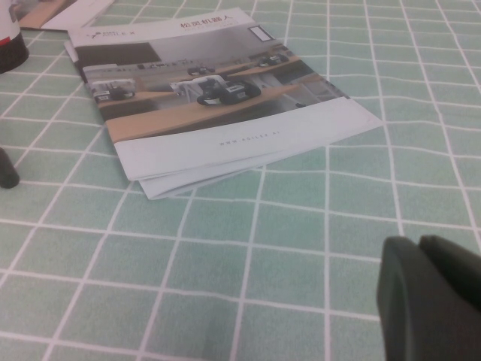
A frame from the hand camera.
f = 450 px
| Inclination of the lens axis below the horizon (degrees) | 41 |
